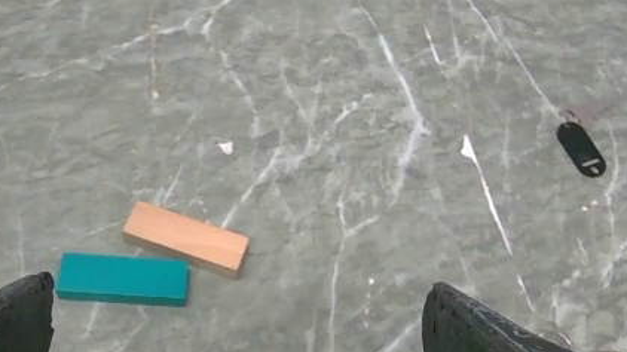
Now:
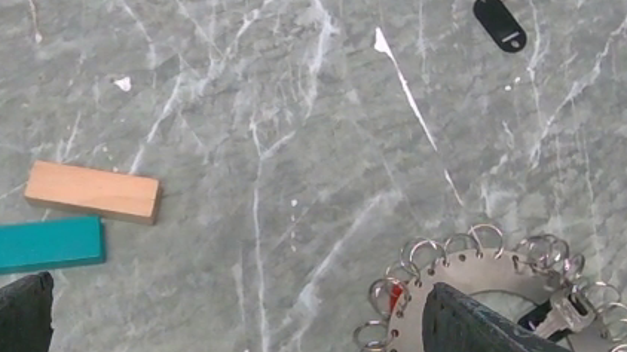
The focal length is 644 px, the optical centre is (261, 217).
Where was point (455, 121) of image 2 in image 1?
[532, 231]
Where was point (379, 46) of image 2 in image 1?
[466, 152]
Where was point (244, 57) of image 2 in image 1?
[339, 141]
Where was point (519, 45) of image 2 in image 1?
[598, 171]
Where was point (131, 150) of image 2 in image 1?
[224, 208]
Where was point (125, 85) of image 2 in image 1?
[227, 148]
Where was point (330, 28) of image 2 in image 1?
[421, 129]
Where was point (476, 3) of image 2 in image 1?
[560, 128]
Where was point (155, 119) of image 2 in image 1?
[250, 183]
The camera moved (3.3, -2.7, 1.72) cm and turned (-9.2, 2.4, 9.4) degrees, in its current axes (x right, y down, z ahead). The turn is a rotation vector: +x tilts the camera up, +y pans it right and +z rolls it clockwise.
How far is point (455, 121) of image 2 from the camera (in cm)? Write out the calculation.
Match in image 1: (532, 231)
Lens distortion: small
Without the rotation = (532, 231) rotated by (9.2, -2.4, -9.4) degrees = (495, 86)
Parallax in x = 495 − 455 = 40 px
Pixels from centre = 495 − 261 = 234 px
Depth = (focal length × move right − pixels from centre × move ahead) / parallax = (644 × 3.3 − 234 × 1.72) / 40 = (2125.2 − 402.48) / 40 = 1722.72 / 40 = 43.1 cm
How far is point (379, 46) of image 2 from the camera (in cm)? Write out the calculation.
Match in image 1: (466, 152)
Lens distortion: small
Without the rotation = (466, 152) rotated by (9.2, -2.4, -9.4) degrees = (421, 15)
Parallax in x = 421 − 379 = 42 px
Pixels from centre = 421 − 261 = 160 px
Depth = (focal length × move right − pixels from centre × move ahead) / parallax = (644 × 3.3 − 160 × 1.72) / 42 = (2125.2 − 275.2) / 42 = 1850 / 42 = 44.0 cm
